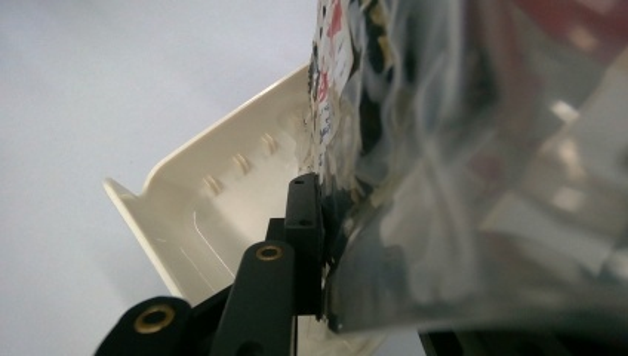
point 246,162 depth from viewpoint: 230 mm
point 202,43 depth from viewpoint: 300 mm
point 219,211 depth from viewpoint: 221 mm
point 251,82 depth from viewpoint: 278 mm
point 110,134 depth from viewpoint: 254 mm
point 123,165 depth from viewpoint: 242 mm
